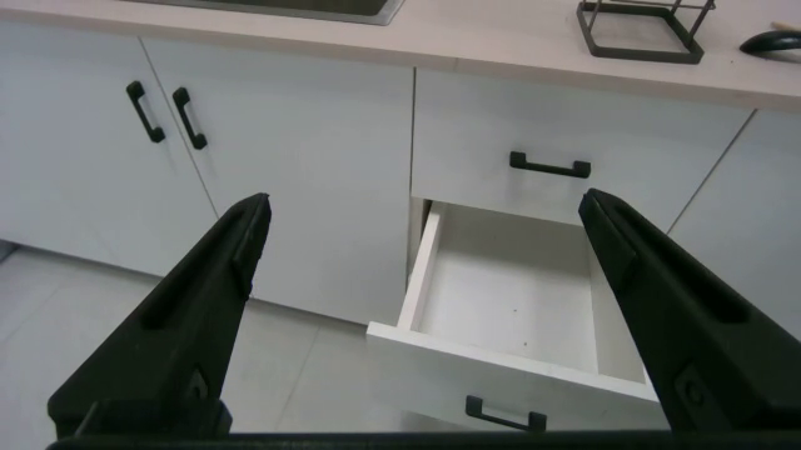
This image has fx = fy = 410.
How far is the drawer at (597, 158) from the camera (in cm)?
51.1
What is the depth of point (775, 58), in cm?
46.0
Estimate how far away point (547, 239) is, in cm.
79.0
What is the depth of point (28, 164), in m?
0.817
